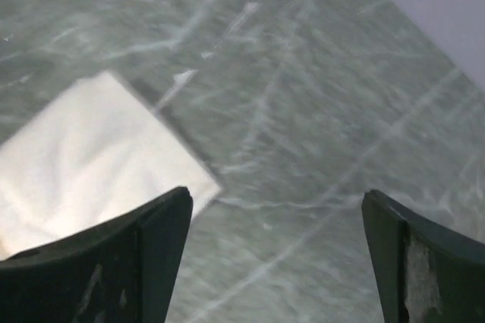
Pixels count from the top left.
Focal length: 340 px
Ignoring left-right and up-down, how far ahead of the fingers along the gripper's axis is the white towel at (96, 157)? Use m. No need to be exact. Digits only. 0.09
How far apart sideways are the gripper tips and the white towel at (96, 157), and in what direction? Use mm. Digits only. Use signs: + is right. -154
